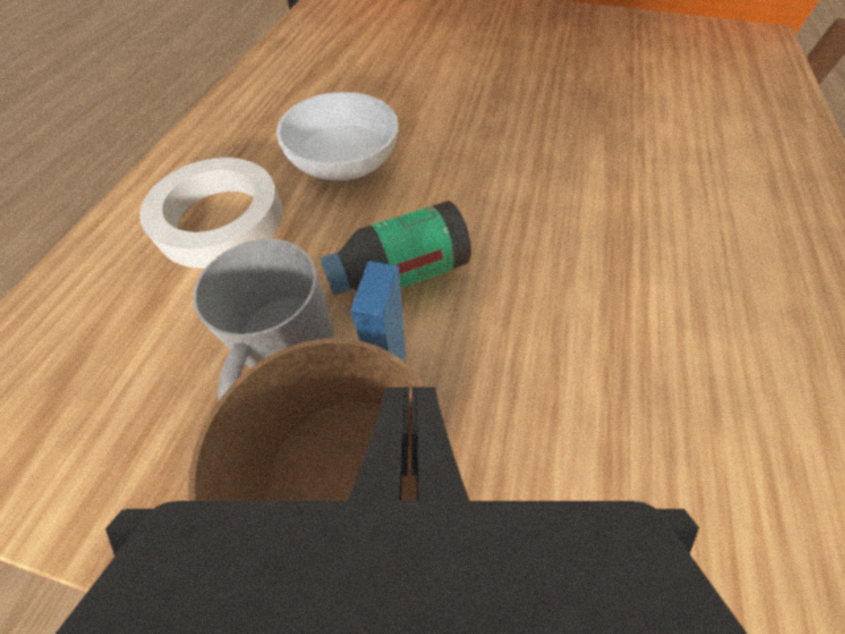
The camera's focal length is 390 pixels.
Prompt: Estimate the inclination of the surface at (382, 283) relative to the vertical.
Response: 90 degrees

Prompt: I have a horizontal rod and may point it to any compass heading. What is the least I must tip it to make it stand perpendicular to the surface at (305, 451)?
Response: 90 degrees

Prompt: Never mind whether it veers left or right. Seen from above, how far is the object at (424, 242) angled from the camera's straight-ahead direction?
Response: 66 degrees

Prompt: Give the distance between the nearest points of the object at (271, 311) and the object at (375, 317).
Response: 3.8 cm

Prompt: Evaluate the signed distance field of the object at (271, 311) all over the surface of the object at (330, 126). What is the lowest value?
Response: 11.6 cm

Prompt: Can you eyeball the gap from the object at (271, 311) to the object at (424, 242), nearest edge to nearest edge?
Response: 0.7 cm

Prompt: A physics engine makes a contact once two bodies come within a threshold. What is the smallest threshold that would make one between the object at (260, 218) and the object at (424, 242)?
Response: 7.2 cm

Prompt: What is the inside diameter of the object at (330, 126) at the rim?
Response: 10.8 cm

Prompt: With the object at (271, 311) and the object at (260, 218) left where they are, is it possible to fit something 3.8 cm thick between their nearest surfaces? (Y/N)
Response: Y

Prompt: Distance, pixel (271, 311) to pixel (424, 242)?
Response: 12.9 cm

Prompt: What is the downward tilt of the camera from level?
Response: 59 degrees

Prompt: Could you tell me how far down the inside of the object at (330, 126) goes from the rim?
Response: 2.7 cm

